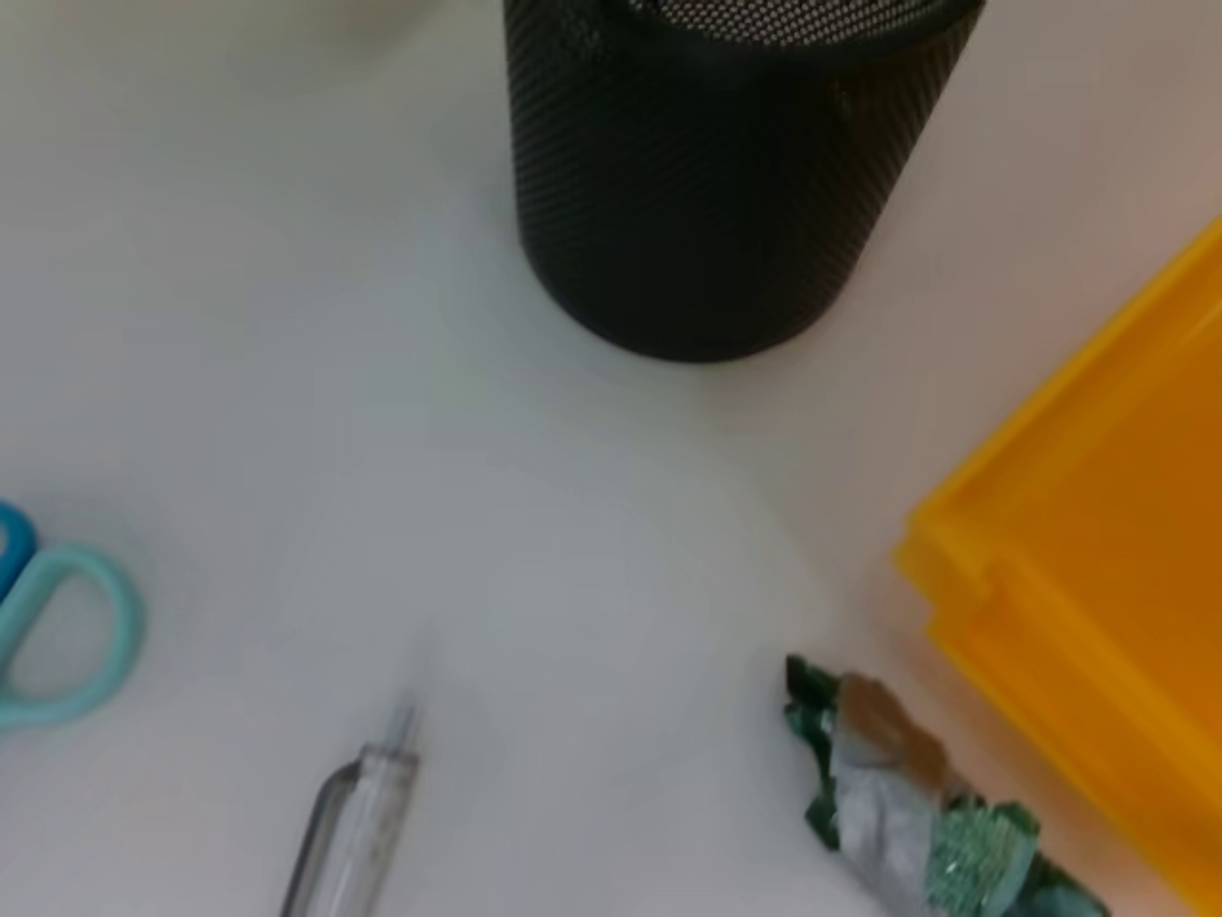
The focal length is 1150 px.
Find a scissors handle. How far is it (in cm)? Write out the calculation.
Location: (62, 562)
Opposite edges: (71, 547), (71, 717)
Span in the image = 717 - 547 = 170 px
Real span ≈ 3.2 cm
Distance = focal length × real span / span in the image = 1150 × 3.2 / 170 = 21.6 cm
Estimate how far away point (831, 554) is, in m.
0.239
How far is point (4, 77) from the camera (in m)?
0.266
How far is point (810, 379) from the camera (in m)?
0.252
